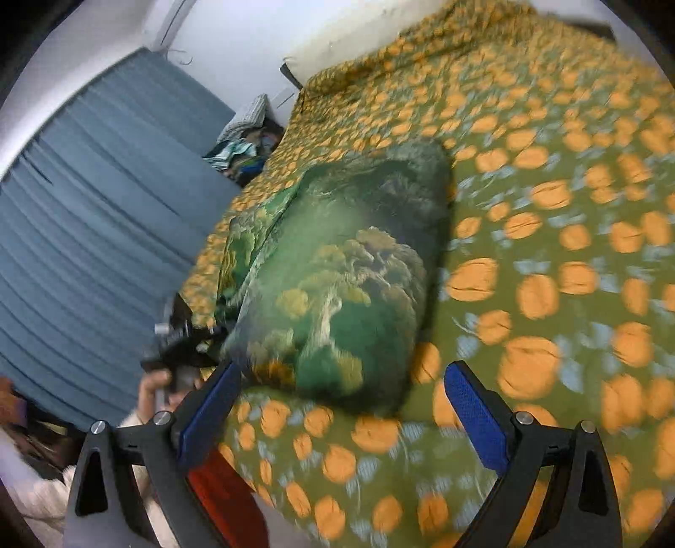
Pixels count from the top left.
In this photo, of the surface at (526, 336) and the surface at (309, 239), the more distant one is the surface at (309, 239).
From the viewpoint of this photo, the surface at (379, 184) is 263mm away.
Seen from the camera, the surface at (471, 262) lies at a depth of 231mm.
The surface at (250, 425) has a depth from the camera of 300mm.
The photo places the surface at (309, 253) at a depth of 234mm.
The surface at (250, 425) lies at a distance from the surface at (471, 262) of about 332mm.
